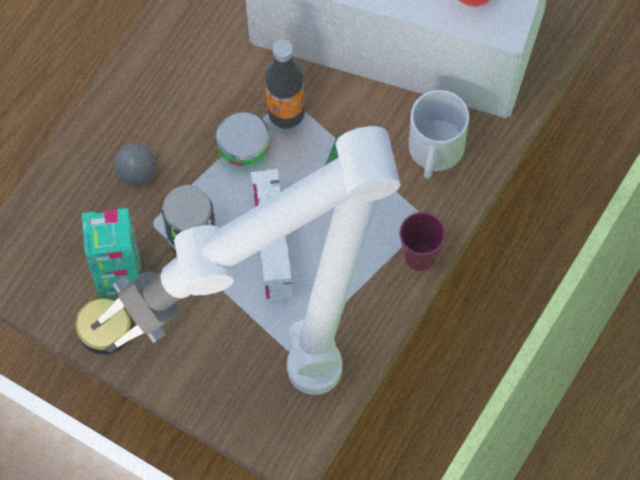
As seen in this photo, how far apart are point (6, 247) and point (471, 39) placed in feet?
2.646

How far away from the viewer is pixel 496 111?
3.346 metres

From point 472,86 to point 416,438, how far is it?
2.584 feet

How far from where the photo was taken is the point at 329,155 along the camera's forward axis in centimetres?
330.4

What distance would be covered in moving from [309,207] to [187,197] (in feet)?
2.192

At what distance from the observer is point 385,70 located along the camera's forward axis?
3338 mm

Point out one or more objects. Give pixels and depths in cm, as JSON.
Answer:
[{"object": "bottle", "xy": [285, 87], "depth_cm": 321.7}, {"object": "box", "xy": [276, 251], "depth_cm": 317.9}]

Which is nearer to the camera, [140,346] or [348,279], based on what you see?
[348,279]

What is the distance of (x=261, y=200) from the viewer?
3210 millimetres

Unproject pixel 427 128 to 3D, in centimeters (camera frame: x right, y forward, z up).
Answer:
(17.4, 334.7, 18.1)

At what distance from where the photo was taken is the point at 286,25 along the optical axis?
3304 mm

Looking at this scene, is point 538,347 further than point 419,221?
No

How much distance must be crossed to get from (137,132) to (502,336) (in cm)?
88.5

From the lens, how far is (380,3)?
10.405ft

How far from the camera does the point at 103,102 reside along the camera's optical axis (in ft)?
11.069

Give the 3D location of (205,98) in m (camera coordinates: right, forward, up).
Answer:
(-0.187, 3.375, 0.231)

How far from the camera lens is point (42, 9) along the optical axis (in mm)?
4113

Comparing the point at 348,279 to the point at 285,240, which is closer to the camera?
the point at 348,279
